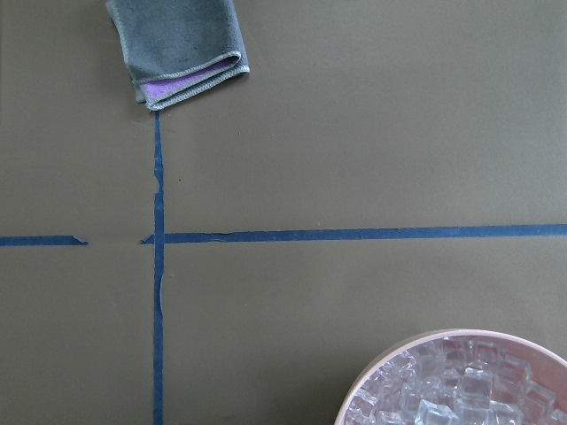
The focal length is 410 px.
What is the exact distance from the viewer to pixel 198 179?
407mm

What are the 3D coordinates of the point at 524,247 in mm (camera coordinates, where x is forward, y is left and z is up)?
(373, -218, -33)

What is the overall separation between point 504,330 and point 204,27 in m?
0.403

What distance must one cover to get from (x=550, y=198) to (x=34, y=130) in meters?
0.513

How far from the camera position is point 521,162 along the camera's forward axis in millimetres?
377

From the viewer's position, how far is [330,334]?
386 mm

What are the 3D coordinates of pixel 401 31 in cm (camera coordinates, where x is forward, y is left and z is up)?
(39.5, -11.3, 17.4)

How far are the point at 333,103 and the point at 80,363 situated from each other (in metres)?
0.360

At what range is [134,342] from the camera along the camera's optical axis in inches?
15.90

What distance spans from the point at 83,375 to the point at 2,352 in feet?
0.301

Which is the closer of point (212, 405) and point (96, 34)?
point (212, 405)

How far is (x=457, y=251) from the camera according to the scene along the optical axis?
379 millimetres

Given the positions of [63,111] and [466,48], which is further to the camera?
[63,111]

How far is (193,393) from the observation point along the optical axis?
0.395 m

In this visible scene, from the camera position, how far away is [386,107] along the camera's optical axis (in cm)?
39.2

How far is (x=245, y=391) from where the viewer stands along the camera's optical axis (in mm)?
391

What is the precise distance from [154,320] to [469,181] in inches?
12.95

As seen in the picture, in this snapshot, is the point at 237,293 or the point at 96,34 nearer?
the point at 237,293

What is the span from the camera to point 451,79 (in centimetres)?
38.8

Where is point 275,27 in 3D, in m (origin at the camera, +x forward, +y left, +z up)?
(0.408, 0.010, 0.183)

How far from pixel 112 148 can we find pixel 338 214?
239 millimetres
